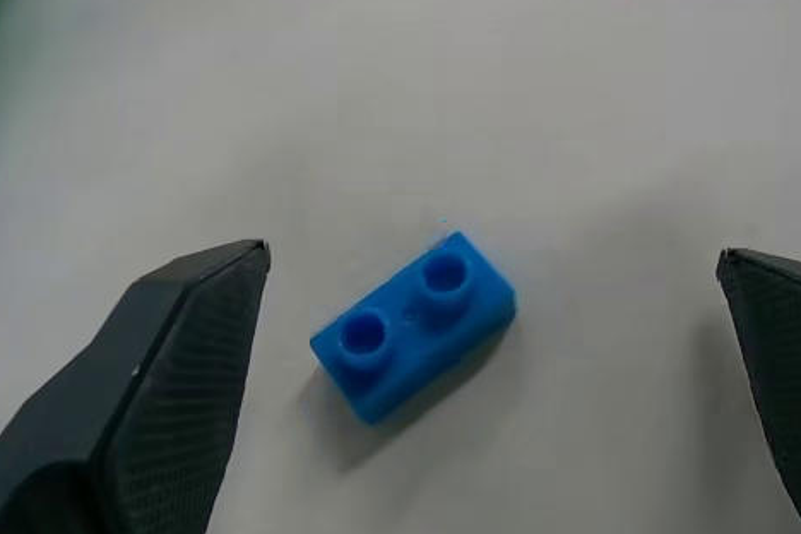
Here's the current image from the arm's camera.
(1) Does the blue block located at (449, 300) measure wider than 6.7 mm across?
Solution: Yes.
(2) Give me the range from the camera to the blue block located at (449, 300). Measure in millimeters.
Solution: Estimated at 104 mm.
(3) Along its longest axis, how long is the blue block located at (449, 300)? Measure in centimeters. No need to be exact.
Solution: 3 cm end to end.
